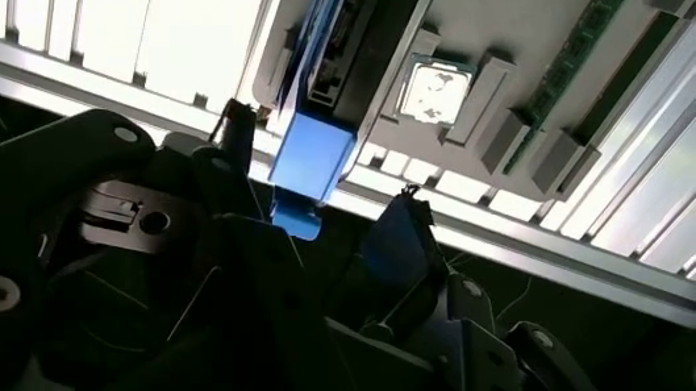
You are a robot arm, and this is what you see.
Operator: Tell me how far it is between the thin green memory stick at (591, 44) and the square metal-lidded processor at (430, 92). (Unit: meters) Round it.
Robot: 0.08 m
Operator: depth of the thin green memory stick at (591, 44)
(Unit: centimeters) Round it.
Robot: 26 cm
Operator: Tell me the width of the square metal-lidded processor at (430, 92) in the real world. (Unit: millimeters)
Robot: 34 mm
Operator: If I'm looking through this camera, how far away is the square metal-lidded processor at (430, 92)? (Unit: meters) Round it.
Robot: 0.29 m
